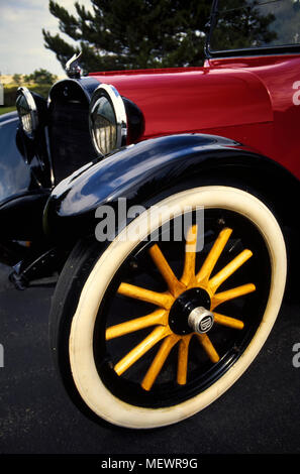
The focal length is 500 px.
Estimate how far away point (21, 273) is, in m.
1.82
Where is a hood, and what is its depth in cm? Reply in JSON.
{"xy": [193, 97], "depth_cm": 181.5}
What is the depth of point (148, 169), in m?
1.34
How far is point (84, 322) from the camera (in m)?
1.33
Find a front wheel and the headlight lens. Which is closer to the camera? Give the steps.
Front wheel: pixel (170, 309), depth ≈ 153.4 cm
Headlight lens: pixel (107, 119), depth ≈ 170.9 cm
Comparison: 153.4 < 170.9
Closer: front wheel
